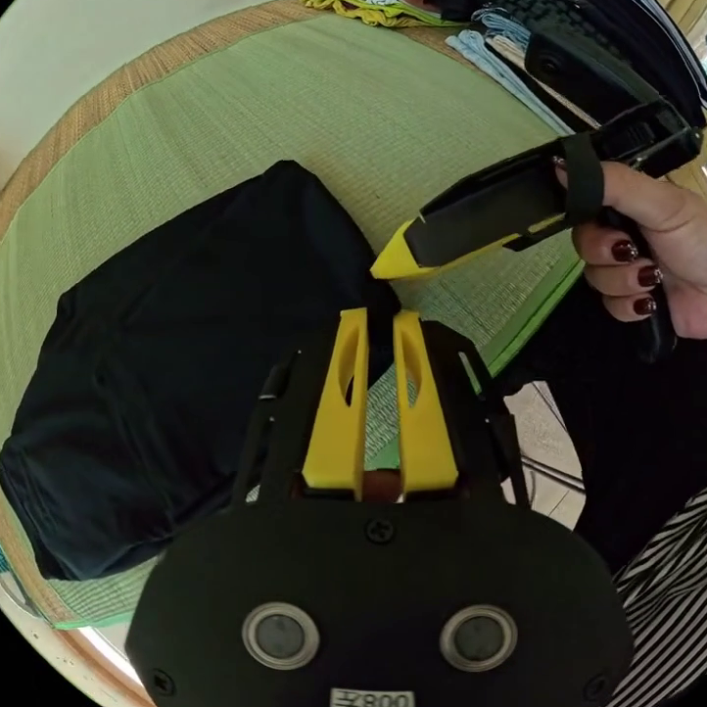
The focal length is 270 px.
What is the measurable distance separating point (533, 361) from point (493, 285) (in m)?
0.089

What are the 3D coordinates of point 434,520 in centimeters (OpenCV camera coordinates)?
(1.6, 3.6, 5.1)

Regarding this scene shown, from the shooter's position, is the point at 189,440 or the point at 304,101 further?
the point at 304,101

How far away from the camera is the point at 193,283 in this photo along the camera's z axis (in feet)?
0.786

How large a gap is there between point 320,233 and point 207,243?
11.8 cm

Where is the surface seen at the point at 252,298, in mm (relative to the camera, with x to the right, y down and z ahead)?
(-93, -49, 240)

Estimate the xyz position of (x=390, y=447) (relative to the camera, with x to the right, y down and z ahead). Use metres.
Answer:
(0.030, 0.082, 0.230)

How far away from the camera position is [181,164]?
27.5 cm

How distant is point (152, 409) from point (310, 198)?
0.840 ft

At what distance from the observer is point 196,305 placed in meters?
0.238

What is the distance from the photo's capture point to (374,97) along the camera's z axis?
29.0cm

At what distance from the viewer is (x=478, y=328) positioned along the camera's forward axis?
0.799 feet

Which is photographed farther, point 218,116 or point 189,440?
point 218,116

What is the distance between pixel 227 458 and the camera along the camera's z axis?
0.222 metres

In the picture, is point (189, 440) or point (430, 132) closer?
point (189, 440)

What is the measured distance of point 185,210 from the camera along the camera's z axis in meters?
0.268

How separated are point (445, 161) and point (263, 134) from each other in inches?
9.46

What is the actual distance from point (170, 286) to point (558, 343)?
1.339 ft

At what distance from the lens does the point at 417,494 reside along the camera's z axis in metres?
0.063

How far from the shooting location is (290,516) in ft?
0.177

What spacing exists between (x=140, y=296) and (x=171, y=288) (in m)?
0.042
